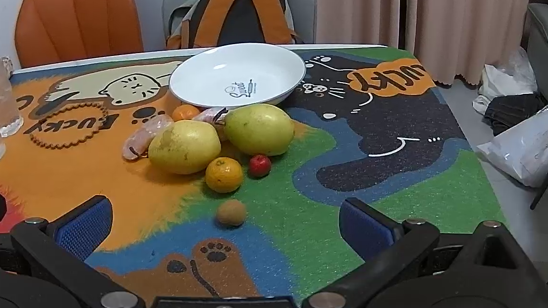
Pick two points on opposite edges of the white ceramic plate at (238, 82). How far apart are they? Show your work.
Actual size: about 20.5 cm
Edges: (168, 82), (305, 69)
Size in pixels = sqrt((305 - 168)^2 + (82 - 69)^2) = 138 px
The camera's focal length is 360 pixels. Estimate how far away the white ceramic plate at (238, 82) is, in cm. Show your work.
Distance = focal length * actual size / size in pixels = 360 * 20.5 / 138 = 53.5 cm
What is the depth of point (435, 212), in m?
0.303
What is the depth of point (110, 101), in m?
0.592
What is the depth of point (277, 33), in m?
0.878
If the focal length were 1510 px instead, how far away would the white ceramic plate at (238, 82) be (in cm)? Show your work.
Distance = focal length * actual size / size in pixels = 1510 * 20.5 / 138 = 224.3 cm
